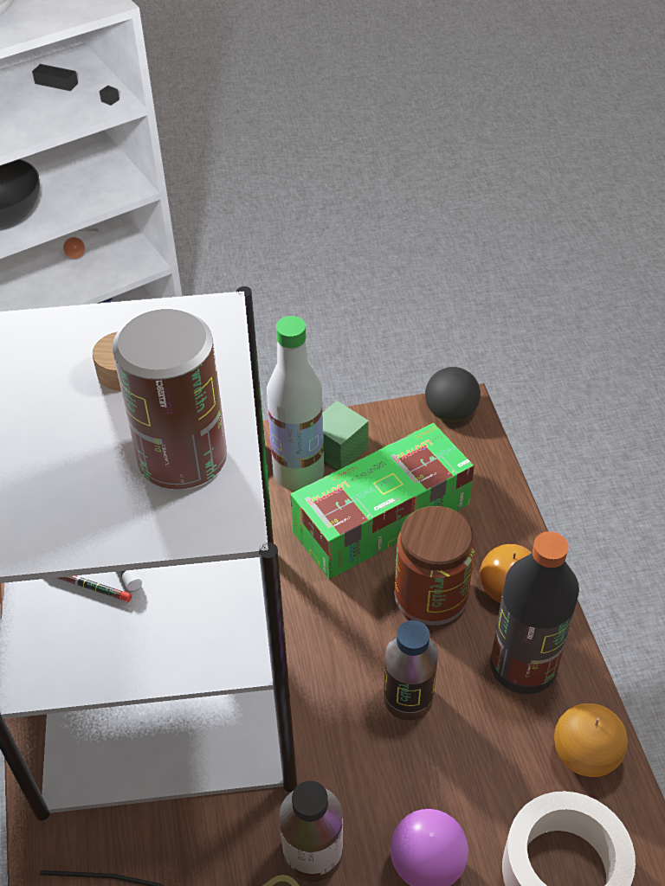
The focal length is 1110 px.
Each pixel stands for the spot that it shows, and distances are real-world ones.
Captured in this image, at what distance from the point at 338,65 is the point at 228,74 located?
0.303 meters

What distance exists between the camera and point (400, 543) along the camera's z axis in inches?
44.00

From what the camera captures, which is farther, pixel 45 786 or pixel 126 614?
pixel 45 786

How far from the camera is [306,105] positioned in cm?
292.9

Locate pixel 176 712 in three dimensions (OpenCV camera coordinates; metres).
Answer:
(-0.154, 0.266, 1.097)

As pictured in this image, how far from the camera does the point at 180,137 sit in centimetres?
283.8

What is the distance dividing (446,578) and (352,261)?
4.960 ft

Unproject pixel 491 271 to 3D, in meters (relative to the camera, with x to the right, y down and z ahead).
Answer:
(0.354, -0.383, 2.479)

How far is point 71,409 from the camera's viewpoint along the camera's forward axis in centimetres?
85.7

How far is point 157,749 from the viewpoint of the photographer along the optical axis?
1.072 m

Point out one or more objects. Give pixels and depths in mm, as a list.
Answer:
- bottle (312, 831): 928 mm

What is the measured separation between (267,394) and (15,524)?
456mm

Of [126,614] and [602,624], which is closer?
[126,614]

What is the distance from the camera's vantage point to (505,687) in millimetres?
1119

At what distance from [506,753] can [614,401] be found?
1.266 metres

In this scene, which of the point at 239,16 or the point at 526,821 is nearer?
the point at 526,821

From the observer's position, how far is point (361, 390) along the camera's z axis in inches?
88.23

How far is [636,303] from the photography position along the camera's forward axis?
7.886ft
